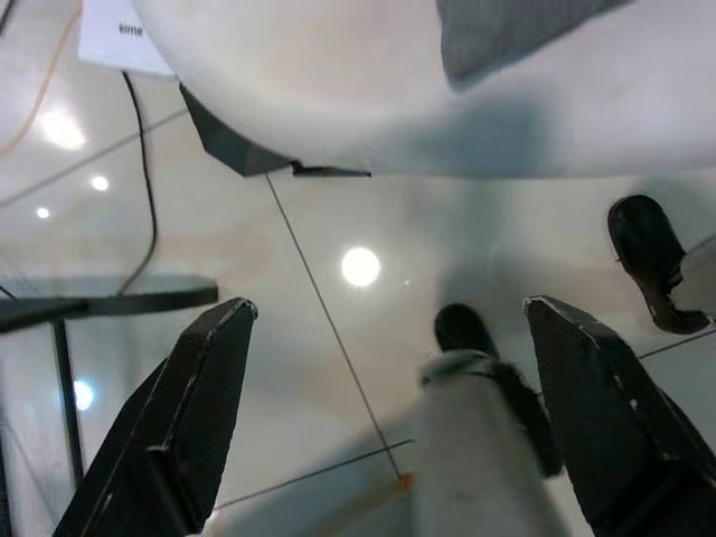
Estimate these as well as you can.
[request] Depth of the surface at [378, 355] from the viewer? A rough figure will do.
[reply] The depth is 70 centimetres.
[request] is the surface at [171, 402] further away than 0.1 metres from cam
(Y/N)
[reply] N
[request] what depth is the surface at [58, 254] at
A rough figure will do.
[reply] About 80 centimetres.
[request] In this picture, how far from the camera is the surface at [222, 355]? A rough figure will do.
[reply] 9 centimetres or so.
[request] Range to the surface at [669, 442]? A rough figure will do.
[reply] It's 7 centimetres away.
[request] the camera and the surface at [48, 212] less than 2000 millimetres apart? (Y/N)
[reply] Y
